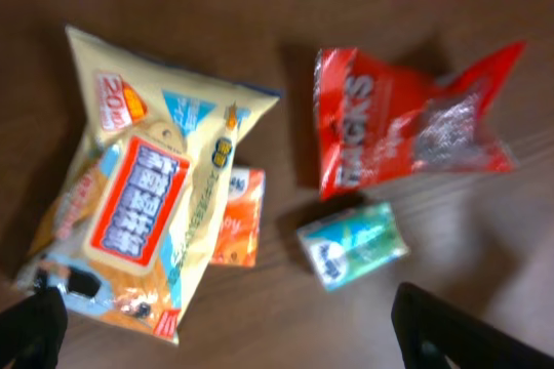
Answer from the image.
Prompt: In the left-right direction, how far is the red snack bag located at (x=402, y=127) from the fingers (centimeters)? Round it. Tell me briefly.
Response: Roughly 12 cm to the right.

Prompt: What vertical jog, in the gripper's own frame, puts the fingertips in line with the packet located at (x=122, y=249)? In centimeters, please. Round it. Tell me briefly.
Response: Go 7 cm down.

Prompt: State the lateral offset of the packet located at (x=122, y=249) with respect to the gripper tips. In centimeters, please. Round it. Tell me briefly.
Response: 7 cm to the left, approximately.

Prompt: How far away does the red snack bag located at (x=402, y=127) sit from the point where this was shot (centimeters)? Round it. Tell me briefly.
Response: Estimated at 24 cm.

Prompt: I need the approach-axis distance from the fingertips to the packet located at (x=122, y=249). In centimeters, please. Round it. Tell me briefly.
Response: 12 cm along the approach axis.

